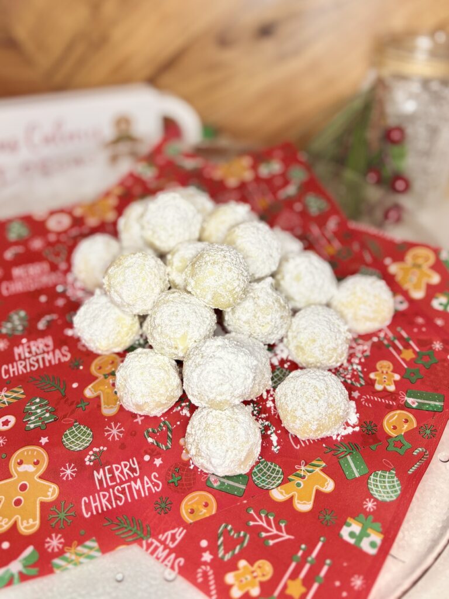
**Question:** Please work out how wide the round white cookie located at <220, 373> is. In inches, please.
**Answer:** 1.2 inches wide.

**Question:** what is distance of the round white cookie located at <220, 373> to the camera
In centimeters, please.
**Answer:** 30.6 centimeters from the camera.

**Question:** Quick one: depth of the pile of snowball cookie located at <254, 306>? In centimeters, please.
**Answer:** The camera is 33.2 centimeters from the pile of snowball cookie located at <254, 306>.

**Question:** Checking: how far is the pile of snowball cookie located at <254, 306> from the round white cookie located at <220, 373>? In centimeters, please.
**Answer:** Approximately 3.9 centimeters.

